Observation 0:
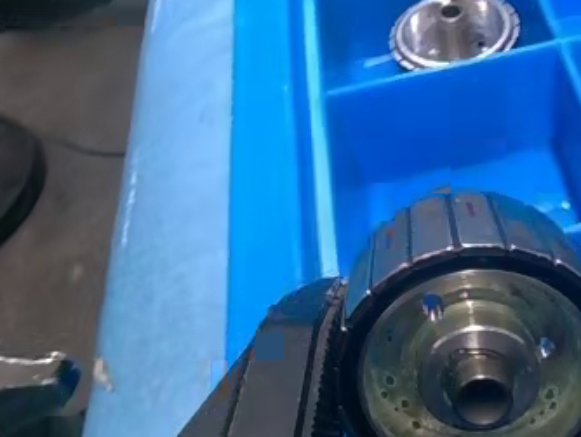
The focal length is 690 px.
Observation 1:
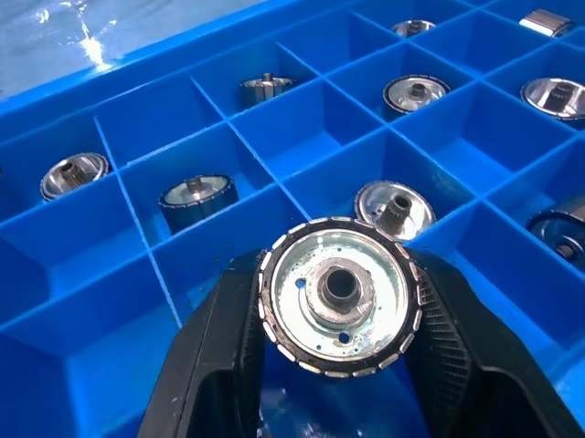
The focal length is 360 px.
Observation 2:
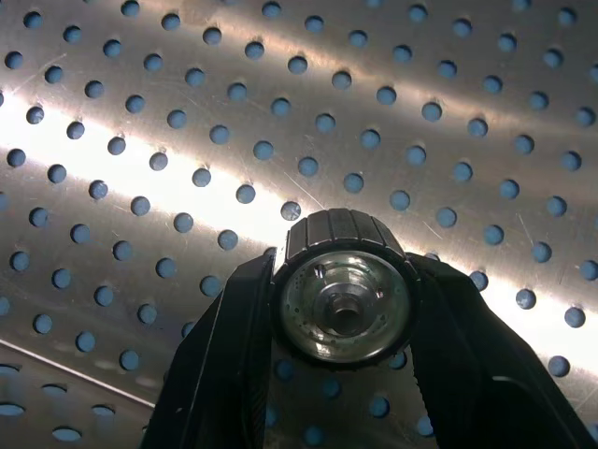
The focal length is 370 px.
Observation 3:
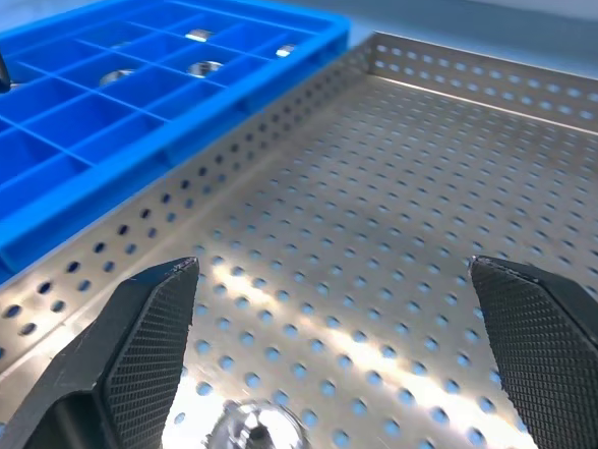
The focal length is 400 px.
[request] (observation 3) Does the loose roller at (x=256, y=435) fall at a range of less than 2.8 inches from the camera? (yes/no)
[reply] no
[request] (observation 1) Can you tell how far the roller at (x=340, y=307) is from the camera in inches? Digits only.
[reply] 3.0
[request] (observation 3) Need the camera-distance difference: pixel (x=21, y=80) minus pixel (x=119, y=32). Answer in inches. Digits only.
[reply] -3.0
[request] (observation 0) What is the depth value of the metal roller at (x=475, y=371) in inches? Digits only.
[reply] 2.9
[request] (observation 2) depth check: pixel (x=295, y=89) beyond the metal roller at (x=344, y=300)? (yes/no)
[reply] yes
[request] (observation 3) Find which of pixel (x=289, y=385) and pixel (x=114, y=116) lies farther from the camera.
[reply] pixel (x=114, y=116)
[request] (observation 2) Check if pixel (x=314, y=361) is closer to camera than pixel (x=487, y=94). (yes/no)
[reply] yes
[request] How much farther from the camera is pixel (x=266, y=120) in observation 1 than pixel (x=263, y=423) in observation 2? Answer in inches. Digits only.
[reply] 4.1
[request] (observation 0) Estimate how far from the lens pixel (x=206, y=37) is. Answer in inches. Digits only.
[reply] 10.4
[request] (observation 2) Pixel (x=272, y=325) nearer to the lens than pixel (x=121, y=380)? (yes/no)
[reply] yes
